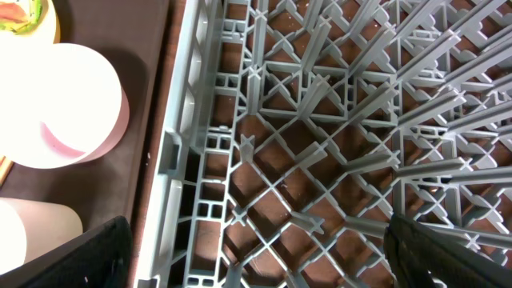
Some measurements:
Input: Shift needed to aim at the dark brown serving tray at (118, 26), excluding any forward motion?
Output: Left by 16 centimeters; up by 7 centimeters.
Input: tcp to the dark brown serving tray along the approach axis, how far
Output: 26 centimeters.
